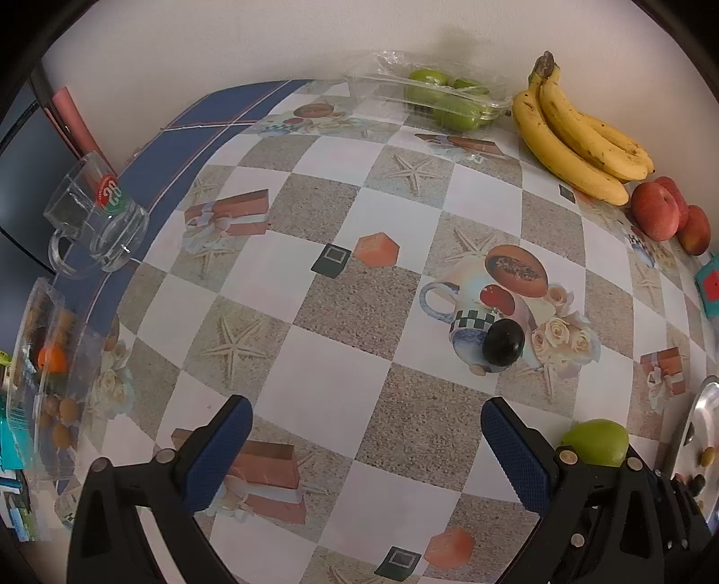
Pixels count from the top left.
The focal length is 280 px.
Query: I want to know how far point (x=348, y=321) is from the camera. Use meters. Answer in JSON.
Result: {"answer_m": 0.170}
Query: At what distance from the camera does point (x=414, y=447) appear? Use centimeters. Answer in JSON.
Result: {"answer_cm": 14.1}
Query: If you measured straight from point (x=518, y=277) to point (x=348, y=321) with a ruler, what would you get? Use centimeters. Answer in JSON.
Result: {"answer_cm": 12.4}
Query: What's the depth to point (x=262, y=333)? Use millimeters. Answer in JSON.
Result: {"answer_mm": 170}
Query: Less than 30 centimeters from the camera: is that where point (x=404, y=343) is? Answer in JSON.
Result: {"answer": true}
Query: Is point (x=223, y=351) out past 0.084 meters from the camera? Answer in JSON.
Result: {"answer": true}
